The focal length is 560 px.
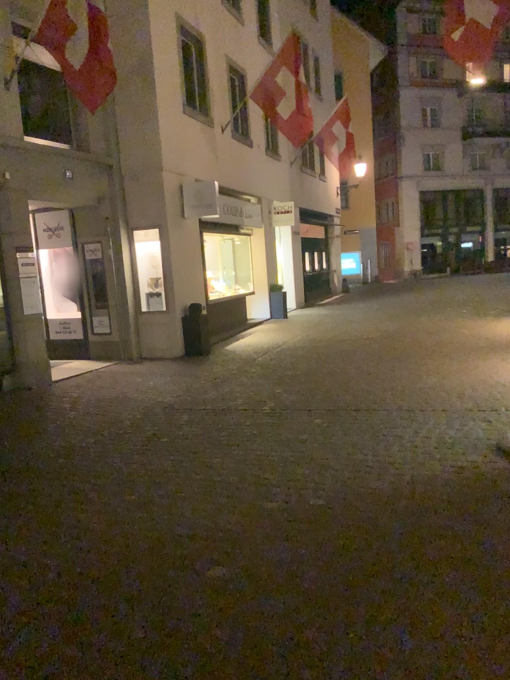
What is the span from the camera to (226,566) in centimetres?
284

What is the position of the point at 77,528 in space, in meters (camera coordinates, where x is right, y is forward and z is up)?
(-1.10, 3.51, -1.22)

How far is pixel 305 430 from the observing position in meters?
4.89

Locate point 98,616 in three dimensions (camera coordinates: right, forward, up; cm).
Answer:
(-71, 256, -129)

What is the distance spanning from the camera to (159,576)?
2.82 meters

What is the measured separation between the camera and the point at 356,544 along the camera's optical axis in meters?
2.88

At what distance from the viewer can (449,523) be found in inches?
117

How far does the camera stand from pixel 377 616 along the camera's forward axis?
2.30 metres

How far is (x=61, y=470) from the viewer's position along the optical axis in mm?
4641

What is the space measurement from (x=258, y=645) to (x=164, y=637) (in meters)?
0.41

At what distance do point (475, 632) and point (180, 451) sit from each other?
3.01 meters

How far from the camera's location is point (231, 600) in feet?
8.36

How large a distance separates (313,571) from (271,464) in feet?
4.99

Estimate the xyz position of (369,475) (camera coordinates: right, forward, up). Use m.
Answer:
(0.76, 3.74, -0.95)

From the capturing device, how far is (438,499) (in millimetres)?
3264
